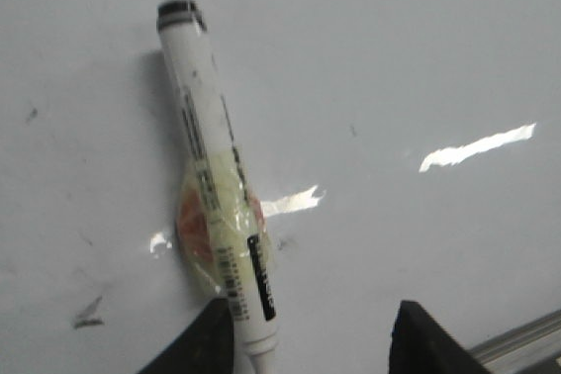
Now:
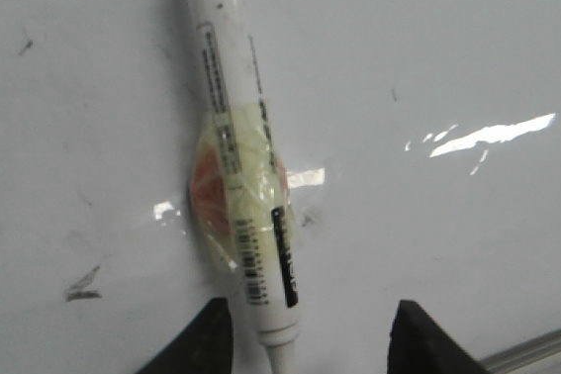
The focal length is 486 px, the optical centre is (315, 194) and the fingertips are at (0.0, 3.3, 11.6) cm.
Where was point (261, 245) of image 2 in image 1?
[240, 269]
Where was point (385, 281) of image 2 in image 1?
[359, 291]
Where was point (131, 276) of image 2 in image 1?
[129, 303]
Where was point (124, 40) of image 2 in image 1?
[114, 103]
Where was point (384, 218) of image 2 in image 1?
[353, 236]
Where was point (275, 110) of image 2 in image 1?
[248, 151]
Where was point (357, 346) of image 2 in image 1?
[335, 352]
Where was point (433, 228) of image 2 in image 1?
[400, 241]
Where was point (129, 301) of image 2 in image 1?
[128, 325]
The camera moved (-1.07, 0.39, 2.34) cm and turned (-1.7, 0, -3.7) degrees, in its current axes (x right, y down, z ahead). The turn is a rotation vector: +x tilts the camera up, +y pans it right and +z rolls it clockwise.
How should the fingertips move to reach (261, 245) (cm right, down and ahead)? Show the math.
Match in image 1: (240, 269)
Lens distortion: small
With the camera's turn undone = (240, 269) rotated by (1.7, 0, 3.7) degrees = (236, 249)
Disparity in x = 236 - 261 = -25 px
Pixels from centre = 236 - 315 = -79 px
Depth = (focal length * move right - pixels from centre * move ahead) / disparity = (486 * (-1.07) - (-79) * 2.34) / (-25) = (-520.02 - (-184.86)) / (-25) = -335.16 / (-25) = 13.4 cm
Right of the camera = (x - centre x) * depth / focal length = (261 - 315) * 13.4 / 486 = -1.5 cm
Down from the camera = (y - centre y) * depth / focal length = (245 - 194) * 13.4 / 486 = 1.4 cm
Offset = (right, down, depth) - fingertips = (-1.5, 1.4, 13.4) - (0.0, 3.3, 11.6) = (-1.5, -1.9, 1.8) cm
Is that point where the fingertips would close? no
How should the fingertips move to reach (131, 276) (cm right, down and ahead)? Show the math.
Match in image 1: (129, 303)
Lens distortion: small
With the camera's turn undone = (129, 303) rotated by (1.7, 0, 3.7) degrees = (124, 276)
Disparity in x = 124 - 131 = -7 px, too small to triangulate
Estimated depth ≈ 14.4 cm
Right of the camera = (x - centre x) * depth / focal length = (131 - 315) * 14.4 / 486 = -5.5 cm
Down from the camera = (y - centre y) * depth / focal length = (276 - 194) * 14.4 / 486 = 2.4 cm
Offset = (right, down, depth) - fingertips = (-5.5, 2.4, 14.4) - (0.0, 3.3, 11.6) = (-5.5, -0.9, 2.8) cm
Is that point where the fingertips would close? no
